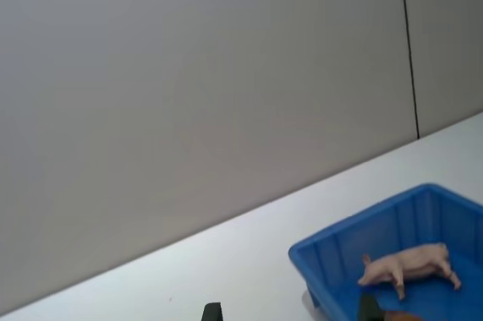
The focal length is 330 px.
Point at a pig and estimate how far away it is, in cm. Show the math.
Location: (427, 259)
Endpoints: (358, 281), (449, 265)
Size in the image = √((449 - 358)² + (281 - 265)²) = 92 px
True size ≈ 8.4 cm
Depth = focal length · true size / size in the image = 330 · 8.4 / 92 = 30.1 cm
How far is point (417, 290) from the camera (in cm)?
31.6
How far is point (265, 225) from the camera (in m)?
0.502
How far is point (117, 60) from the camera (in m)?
0.427
